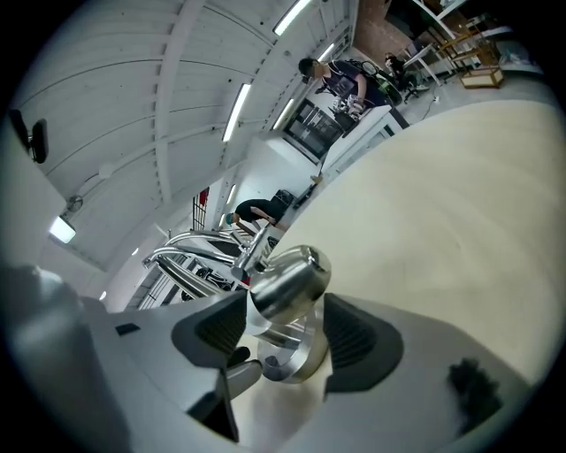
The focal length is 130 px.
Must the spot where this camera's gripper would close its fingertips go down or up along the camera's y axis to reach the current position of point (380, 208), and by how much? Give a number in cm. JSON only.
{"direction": "up", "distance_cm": 8.8}

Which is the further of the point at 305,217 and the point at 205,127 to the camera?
the point at 205,127

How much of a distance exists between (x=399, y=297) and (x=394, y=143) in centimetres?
42.2

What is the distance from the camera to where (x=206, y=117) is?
1.890m

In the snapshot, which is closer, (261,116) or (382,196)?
(382,196)

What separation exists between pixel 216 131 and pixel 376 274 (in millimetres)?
3667

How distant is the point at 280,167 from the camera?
459.6 cm

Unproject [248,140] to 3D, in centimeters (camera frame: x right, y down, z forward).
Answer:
(-133.8, -308.7, 414.3)

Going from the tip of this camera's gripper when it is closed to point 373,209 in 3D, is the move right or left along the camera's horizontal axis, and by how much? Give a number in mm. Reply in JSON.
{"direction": "right", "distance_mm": 181}

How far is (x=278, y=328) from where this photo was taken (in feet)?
0.524

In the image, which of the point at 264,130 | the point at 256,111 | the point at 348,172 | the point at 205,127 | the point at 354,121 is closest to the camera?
the point at 348,172

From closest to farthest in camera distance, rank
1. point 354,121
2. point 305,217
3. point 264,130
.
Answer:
point 305,217 → point 354,121 → point 264,130

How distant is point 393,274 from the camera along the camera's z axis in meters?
0.128

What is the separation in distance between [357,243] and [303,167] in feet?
16.357

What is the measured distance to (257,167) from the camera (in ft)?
15.824

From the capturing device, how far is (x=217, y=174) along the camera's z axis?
11.937 feet

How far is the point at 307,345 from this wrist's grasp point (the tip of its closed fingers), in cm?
10.5

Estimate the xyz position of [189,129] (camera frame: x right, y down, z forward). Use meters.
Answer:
(-1.606, -1.630, 1.634)

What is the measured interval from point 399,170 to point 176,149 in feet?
10.062

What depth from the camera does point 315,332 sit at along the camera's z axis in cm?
14.2

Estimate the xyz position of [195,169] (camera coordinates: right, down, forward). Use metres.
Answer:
(-2.251, -1.443, 2.807)

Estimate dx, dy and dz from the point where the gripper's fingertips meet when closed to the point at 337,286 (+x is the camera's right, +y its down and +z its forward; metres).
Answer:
(0.091, 0.043, 0.091)

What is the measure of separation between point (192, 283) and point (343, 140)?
1.316 m

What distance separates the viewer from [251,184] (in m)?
5.302

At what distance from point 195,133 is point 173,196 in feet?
5.166

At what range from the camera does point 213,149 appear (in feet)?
9.461

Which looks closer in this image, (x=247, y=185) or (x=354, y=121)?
(x=354, y=121)
